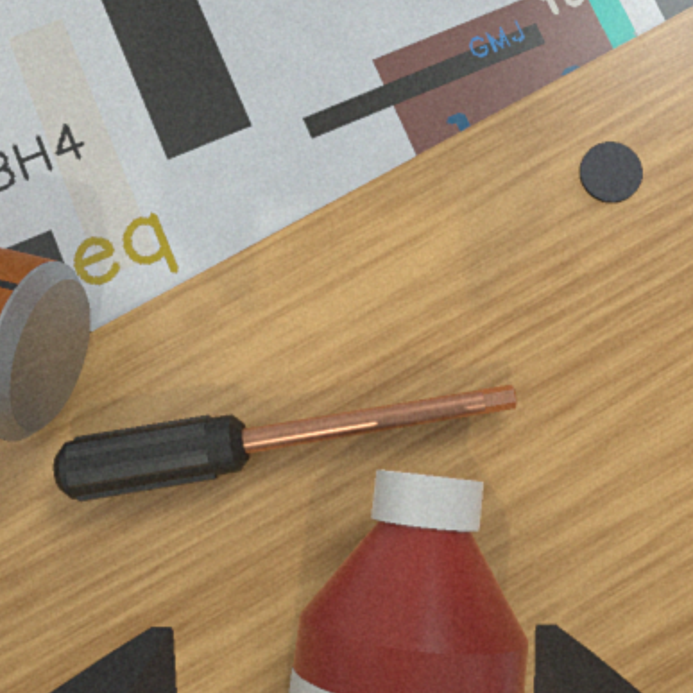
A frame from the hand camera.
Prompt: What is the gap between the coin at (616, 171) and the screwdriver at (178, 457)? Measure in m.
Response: 0.070 m

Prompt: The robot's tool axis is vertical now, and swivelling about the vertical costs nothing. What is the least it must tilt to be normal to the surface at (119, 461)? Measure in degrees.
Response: 8 deg

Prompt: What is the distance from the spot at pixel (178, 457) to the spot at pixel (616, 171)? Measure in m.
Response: 0.167 m

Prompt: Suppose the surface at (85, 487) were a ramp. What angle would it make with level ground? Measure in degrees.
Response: 50 deg

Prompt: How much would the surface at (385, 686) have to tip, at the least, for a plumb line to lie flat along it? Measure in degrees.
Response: 79 deg

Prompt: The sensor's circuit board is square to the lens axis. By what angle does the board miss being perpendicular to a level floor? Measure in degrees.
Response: 81 deg

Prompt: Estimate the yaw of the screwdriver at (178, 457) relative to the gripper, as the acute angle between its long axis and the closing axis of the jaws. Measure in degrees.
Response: 9 deg

